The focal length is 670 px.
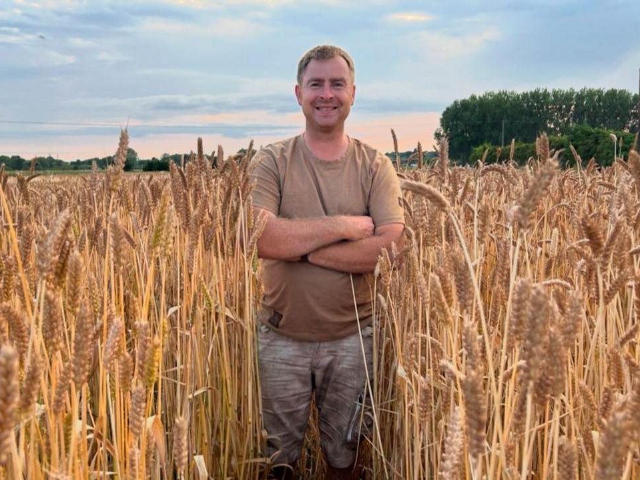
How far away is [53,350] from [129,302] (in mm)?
1740

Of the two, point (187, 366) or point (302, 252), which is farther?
point (302, 252)

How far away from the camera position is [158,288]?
314 centimetres

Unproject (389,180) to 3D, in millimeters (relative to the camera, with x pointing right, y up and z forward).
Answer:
(313, 268, 2996)

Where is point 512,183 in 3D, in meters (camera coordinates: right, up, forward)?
(1.15, 0.33, 3.95)

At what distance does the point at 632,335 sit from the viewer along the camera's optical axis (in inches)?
56.1

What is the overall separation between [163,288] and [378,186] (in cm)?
152

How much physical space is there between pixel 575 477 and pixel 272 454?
6.50 feet

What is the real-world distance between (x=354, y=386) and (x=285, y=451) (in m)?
0.46

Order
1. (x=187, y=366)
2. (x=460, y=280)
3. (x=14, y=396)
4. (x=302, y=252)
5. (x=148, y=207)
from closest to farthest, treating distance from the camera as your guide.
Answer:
(x=14, y=396)
(x=460, y=280)
(x=187, y=366)
(x=302, y=252)
(x=148, y=207)

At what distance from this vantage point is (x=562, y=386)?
39.5 inches

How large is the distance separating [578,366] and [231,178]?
130cm

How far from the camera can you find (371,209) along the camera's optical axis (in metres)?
2.97

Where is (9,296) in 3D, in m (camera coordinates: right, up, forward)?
(-0.61, -0.11, 1.33)

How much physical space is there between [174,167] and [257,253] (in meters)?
0.58

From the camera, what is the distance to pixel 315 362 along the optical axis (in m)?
3.03

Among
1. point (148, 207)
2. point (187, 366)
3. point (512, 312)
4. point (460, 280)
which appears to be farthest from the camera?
point (148, 207)

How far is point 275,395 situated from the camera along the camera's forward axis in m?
3.02

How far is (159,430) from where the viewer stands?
1.91 metres

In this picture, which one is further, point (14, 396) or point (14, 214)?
point (14, 214)

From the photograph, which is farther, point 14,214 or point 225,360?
point 14,214

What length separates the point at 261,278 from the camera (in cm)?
296

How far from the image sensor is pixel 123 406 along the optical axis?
5.06 ft
